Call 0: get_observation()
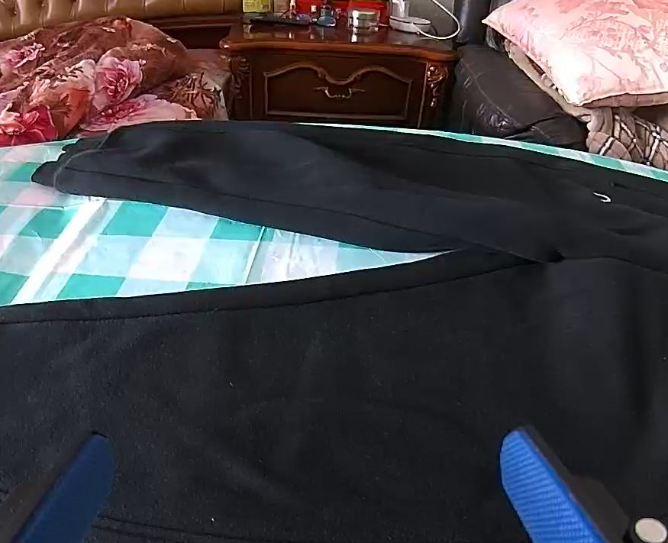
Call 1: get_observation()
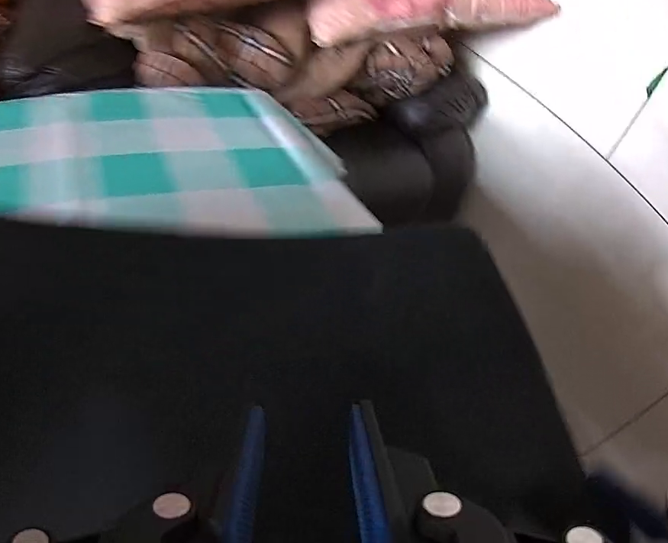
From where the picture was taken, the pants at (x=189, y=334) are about 6.2 inches away.
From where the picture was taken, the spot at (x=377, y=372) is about 7.1 inches away.
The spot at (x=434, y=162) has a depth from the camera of 35.9 inches.
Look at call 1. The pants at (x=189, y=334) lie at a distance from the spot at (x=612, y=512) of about 7.8 inches.
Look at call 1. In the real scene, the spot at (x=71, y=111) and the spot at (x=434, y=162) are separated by 27.8 inches, point to point.
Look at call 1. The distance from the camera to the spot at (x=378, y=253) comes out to 8.3 inches.
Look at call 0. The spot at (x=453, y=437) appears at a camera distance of 11.2 inches.
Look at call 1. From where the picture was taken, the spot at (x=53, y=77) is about 18.6 inches away.
